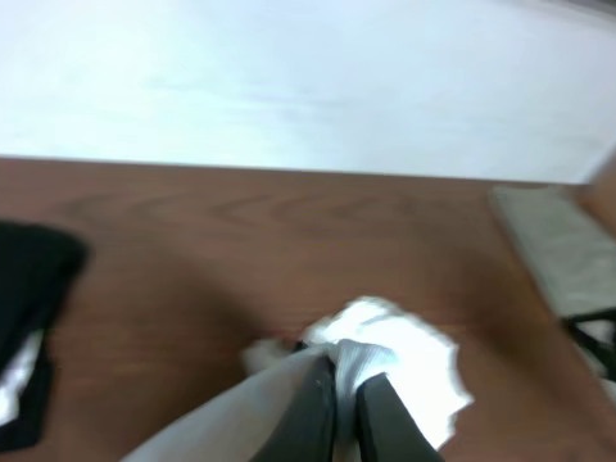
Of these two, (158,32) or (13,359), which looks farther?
(158,32)

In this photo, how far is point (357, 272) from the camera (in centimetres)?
63.8

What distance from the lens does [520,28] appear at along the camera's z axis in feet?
2.055

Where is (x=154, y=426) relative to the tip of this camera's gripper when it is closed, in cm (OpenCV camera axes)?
(-16.5, 16.8, 34.7)

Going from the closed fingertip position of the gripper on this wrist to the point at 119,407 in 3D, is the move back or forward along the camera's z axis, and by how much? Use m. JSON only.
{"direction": "forward", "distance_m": 0.352}

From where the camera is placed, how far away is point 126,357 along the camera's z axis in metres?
0.481

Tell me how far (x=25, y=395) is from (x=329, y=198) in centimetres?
48.7

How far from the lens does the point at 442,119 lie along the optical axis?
741 millimetres

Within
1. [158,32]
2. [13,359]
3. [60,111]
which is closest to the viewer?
[13,359]

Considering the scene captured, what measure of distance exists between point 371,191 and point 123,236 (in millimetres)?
418

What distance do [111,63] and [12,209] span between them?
228 mm

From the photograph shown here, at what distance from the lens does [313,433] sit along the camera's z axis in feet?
0.200

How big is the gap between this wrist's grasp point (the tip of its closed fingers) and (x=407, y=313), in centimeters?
54.0

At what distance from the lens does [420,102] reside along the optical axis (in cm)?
70.0

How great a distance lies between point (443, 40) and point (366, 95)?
0.142 metres

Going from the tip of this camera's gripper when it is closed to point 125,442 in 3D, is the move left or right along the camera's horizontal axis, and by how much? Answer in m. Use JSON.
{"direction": "left", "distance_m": 0.188}

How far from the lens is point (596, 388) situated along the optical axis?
0.598 m

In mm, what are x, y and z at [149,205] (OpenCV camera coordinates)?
(-228, -36, 629)

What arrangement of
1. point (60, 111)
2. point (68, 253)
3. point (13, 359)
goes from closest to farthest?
1. point (13, 359)
2. point (68, 253)
3. point (60, 111)

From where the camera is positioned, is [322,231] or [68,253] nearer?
[68,253]

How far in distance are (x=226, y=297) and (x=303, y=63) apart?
1.140 ft

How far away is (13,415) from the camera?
395 millimetres

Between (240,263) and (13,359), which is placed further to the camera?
(240,263)

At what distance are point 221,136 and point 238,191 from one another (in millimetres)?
91

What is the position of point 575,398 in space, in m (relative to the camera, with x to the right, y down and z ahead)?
(0.396, 0.248, 0.577)

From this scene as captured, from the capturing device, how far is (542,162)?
2.949 feet

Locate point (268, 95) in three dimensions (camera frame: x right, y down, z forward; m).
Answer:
(-0.057, -0.205, 0.637)
